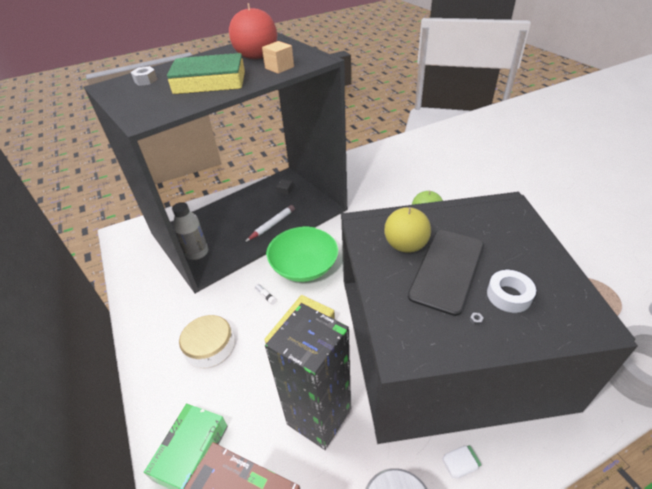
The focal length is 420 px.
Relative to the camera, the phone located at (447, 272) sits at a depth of 56.2 centimetres.
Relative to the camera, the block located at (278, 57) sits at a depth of 67.8 centimetres.
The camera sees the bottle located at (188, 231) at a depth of 79.6 centimetres.
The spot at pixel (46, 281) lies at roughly 74.9 centimetres from the camera.
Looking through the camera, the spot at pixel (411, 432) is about 56.5 centimetres away.
